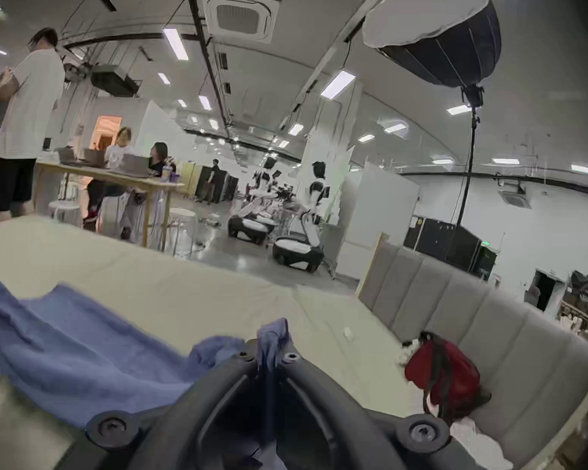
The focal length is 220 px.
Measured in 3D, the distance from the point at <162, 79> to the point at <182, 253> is 7.16 metres.
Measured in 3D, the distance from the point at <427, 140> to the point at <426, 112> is 1.66 metres.
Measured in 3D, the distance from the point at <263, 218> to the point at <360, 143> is 5.10 metres.
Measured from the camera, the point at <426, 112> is 5.09 metres away.
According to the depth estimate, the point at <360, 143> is 7.17 metres from the camera.
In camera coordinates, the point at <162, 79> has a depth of 5.24 metres.
